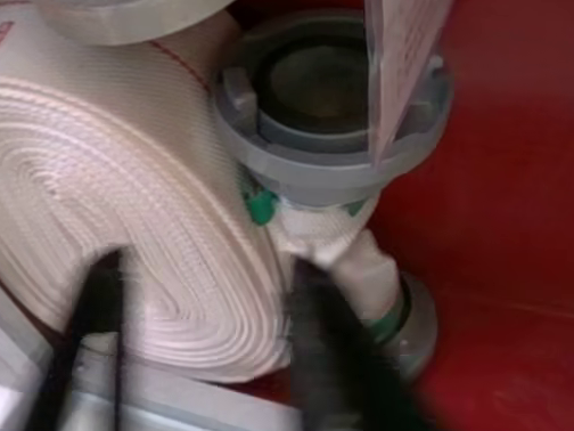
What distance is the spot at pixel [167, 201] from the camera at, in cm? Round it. approximately 36 centimetres
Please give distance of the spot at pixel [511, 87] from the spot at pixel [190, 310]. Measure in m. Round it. approximately 0.21 metres
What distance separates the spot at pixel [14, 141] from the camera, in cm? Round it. approximately 35 centimetres
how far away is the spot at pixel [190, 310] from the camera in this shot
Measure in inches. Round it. approximately 18 inches
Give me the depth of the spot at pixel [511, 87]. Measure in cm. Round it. approximately 42 centimetres
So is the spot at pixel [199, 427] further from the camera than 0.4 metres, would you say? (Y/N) Y
